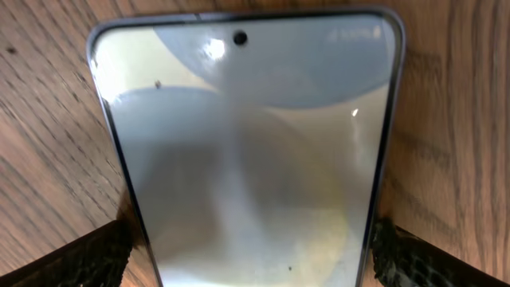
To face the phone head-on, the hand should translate 0.1 cm to the left and 4.1 cm up.
